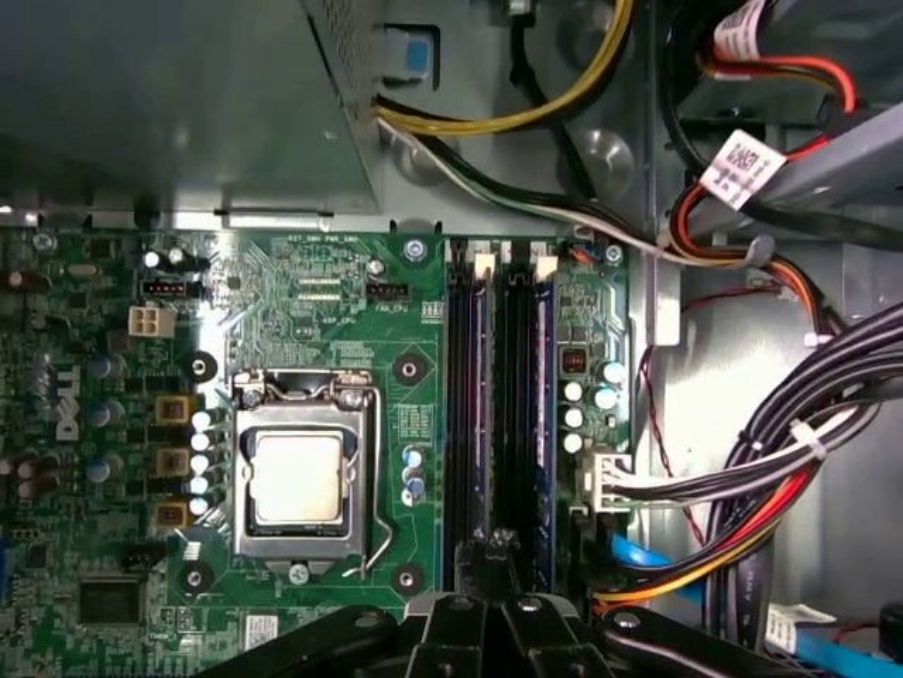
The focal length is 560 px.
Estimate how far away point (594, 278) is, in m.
0.206
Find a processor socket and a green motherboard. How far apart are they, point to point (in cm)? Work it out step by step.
Processor socket: pixel (299, 476), depth ≈ 19.4 cm
Green motherboard: pixel (326, 304), depth ≈ 20.2 cm
Difference across the image ≈ 6.1 cm
Depth difference = 20.2 − 19.4 = 0.8 cm
Distance = √(difference across the image² + depth difference²) = √(6.1² + 0.8²) = 6.2 cm
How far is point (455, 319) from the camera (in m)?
0.201
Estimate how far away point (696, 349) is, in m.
0.222
